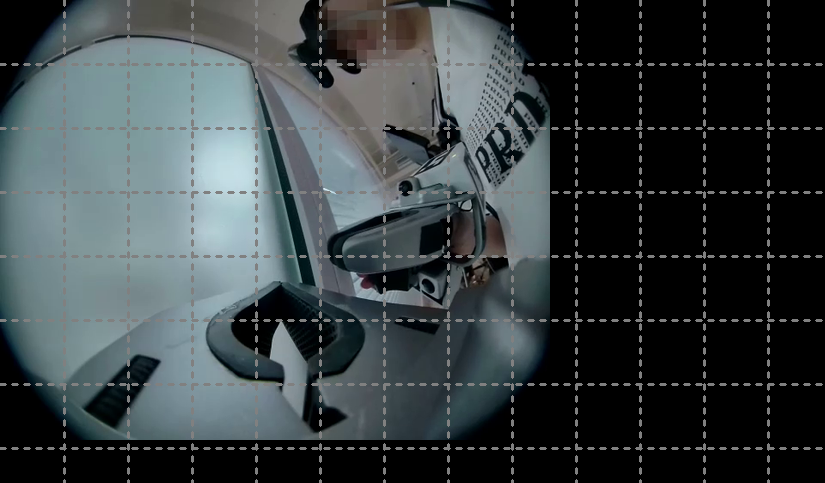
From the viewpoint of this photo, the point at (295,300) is 8 cm away.
